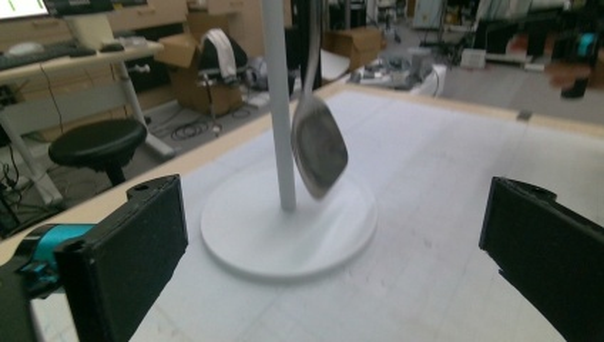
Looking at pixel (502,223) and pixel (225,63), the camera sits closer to pixel (502,223).
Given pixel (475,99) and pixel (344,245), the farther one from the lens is pixel (475,99).
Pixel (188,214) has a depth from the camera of 38.6 cm.
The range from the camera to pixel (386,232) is 34.0 cm.
